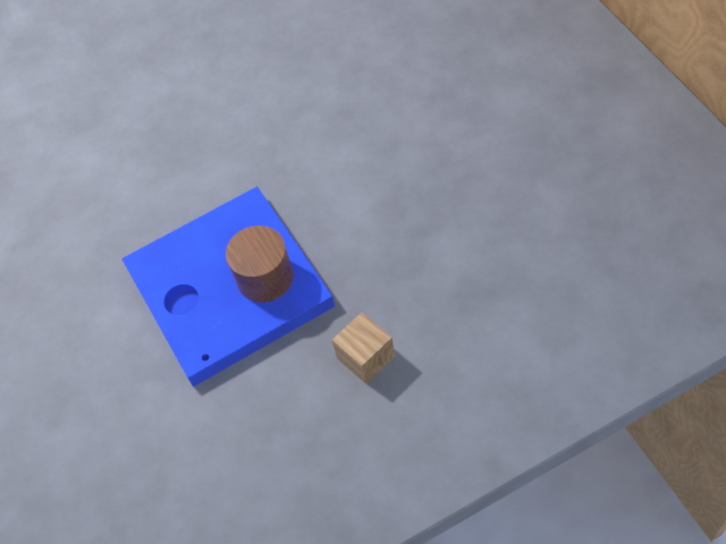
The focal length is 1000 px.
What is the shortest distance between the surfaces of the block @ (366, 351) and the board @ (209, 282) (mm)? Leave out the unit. 40
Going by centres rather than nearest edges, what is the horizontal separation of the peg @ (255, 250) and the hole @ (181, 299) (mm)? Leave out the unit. 80
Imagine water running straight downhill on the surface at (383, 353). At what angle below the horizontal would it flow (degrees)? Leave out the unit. 89
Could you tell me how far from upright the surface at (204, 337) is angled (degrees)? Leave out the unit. 90
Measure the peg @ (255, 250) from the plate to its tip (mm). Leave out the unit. 46
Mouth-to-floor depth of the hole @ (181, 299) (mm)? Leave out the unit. 12
